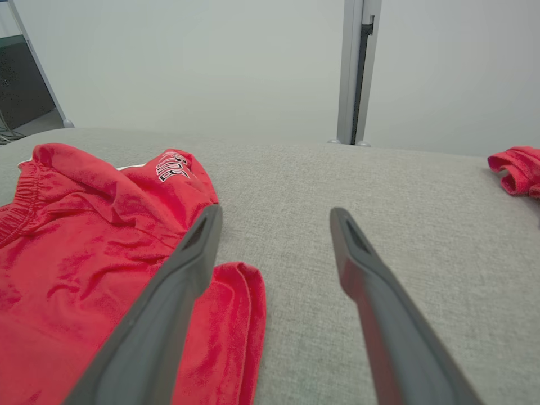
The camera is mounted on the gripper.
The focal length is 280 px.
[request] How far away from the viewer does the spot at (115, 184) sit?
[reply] approx. 22.7 cm
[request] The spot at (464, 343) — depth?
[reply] approx. 14.5 cm
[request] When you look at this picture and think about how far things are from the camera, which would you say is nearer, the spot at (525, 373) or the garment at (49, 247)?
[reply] the spot at (525, 373)
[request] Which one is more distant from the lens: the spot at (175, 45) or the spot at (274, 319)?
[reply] the spot at (175, 45)
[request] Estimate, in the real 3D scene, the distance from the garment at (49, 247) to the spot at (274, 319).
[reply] approx. 19.0 cm
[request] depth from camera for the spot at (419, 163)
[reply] approx. 31.5 cm
